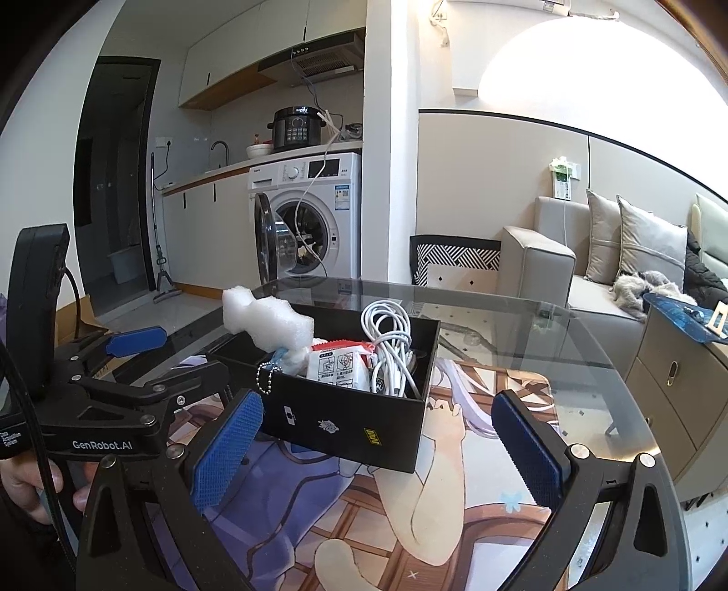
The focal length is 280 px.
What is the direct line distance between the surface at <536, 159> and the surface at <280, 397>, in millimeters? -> 1686 millimeters
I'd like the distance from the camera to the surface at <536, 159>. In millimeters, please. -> 1208 millimeters
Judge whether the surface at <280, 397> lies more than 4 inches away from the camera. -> yes
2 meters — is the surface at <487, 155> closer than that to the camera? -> yes
